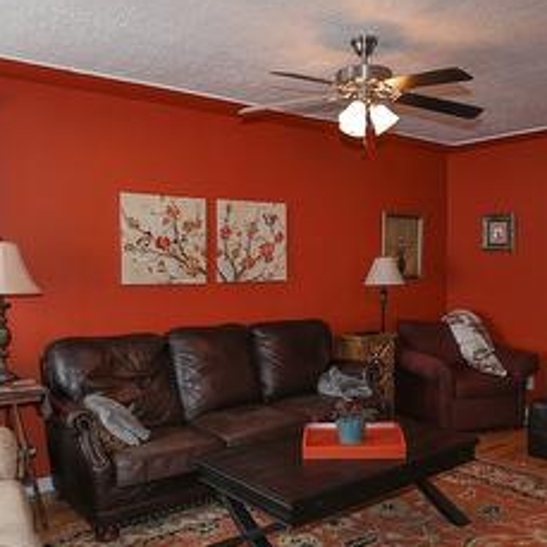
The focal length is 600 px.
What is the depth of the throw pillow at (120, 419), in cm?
317.4
